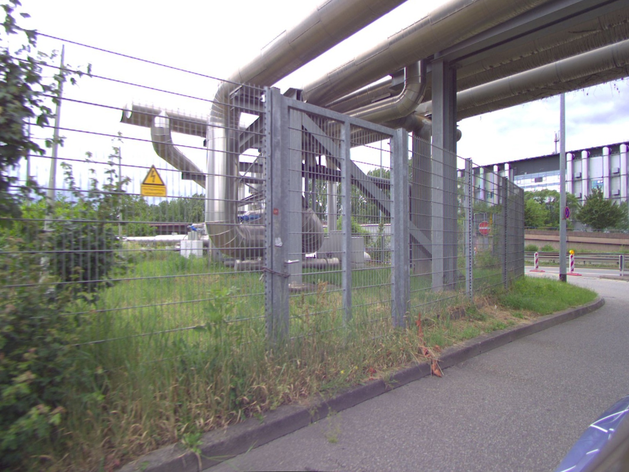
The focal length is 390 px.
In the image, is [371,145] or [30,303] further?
[30,303]

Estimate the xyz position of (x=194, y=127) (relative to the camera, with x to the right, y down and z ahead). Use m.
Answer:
(-0.95, -0.82, 3.02)

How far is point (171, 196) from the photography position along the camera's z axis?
297cm

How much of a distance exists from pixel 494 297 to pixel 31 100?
7.87m

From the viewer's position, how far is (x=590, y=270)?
26.9 meters

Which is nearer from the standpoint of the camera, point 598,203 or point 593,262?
point 593,262

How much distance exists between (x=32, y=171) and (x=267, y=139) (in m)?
1.85

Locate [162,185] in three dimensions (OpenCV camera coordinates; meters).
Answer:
(-1.17, -0.37, 2.92)

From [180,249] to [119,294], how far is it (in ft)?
15.3

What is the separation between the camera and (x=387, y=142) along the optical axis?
479cm

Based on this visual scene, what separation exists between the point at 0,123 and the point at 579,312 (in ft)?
30.8

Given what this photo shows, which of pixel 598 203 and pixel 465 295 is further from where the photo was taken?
pixel 598 203

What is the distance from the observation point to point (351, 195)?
4373mm

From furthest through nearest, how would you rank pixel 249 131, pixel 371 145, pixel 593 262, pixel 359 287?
1. pixel 593 262
2. pixel 359 287
3. pixel 371 145
4. pixel 249 131

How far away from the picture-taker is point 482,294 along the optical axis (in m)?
7.48

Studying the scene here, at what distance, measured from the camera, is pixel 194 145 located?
3.06 m

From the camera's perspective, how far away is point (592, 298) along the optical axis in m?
9.50

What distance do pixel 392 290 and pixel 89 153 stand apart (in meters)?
6.28

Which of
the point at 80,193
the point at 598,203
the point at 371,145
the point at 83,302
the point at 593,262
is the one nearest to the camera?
the point at 80,193

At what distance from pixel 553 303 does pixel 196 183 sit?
7.77 metres

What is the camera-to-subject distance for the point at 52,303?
22.5 feet

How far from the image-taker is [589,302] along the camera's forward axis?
9008 millimetres

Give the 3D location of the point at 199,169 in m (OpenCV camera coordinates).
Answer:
(-0.94, -0.52, 3.12)
